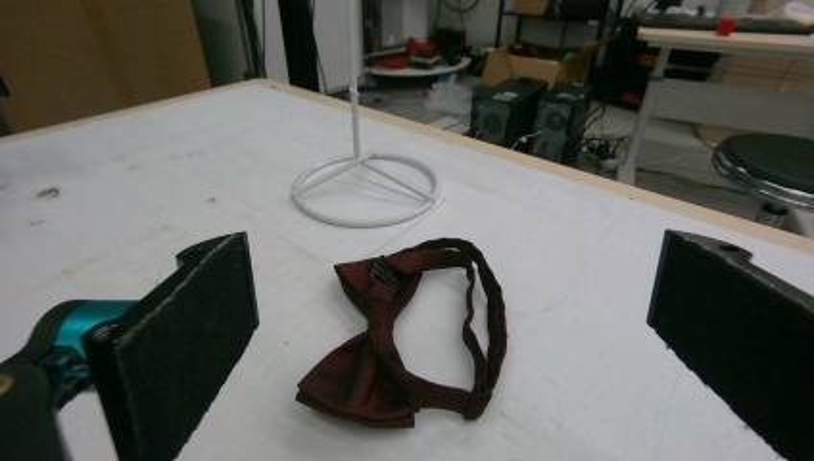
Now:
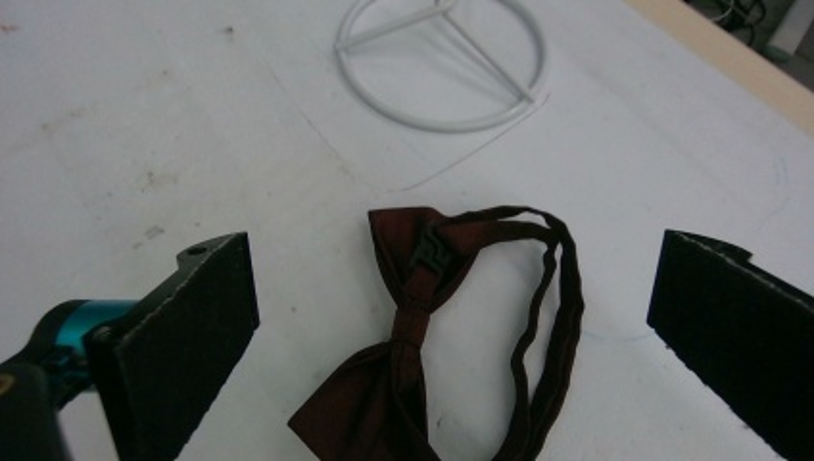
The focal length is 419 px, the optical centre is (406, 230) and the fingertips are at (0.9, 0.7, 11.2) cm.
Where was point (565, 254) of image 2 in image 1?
[479, 267]
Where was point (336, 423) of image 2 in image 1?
[336, 384]
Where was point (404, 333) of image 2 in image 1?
[376, 321]
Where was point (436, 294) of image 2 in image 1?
[395, 300]
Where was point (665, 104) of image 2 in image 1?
[520, 191]
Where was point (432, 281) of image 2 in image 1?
[390, 290]
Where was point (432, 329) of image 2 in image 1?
[397, 331]
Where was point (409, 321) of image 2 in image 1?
[379, 315]
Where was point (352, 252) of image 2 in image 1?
[326, 300]
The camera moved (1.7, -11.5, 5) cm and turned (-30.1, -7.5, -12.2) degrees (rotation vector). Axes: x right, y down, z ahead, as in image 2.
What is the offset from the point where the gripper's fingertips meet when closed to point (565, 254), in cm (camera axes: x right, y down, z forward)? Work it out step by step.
In image 1: (479, 267)
Lens distortion: small
Without the rotation = (479, 267) rotated by (30.1, 7.5, 12.2) degrees = (562, 57)
Parallax in y = 57 - 254 = -197 px
Pixels from centre = 57 - 230 = -173 px
Depth = (focal length · move down - pixels from centre · move ahead) / parallax = (419 · (-11.5) - (-173) · 5) / (-197) = (-4818.5 - (-865)) / (-197) = -3953.5 / (-197) = 20.1 cm
Right of the camera = (x - centre x) · depth / focal length = (565 - 406) · 20.1 / 419 = 7.6 cm
Down from the camera = (y - centre y) · depth / focal length = (254 - 230) · 20.1 / 419 = 1.2 cm
Offset = (right, down, depth) - fingertips = (7.6, 1.2, 20.1) - (0.9, 0.7, 11.2) = (6.7, 0.5, 8.9) cm
Is that point where the fingertips would close? no
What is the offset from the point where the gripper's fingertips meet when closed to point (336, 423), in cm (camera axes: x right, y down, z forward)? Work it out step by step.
In image 1: (336, 384)
Lens distortion: small
Without the rotation = (336, 384) rotated by (30.1, 7.5, 12.2) degrees = (388, 146)
Parallax in y = 146 - 423 = -277 px
Pixels from centre = 146 - 230 = -84 px
Depth = (focal length · move down - pixels from centre · move ahead) / parallax = (419 · (-11.5) - (-84) · 5) / (-277) = (-4818.5 - (-420)) / (-277) = -4398.5 / (-277) = 15.9 cm
Right of the camera = (x - centre x) · depth / focal length = (336 - 406) · 15.9 / 419 = -2.7 cm
Down from the camera = (y - centre y) · depth / focal length = (423 - 230) · 15.9 / 419 = 7.3 cm
Offset = (right, down, depth) - fingertips = (-2.7, 7.3, 15.9) - (0.9, 0.7, 11.2) = (-3.6, 6.6, 4.7) cm
Is that point where the fingertips would close? no
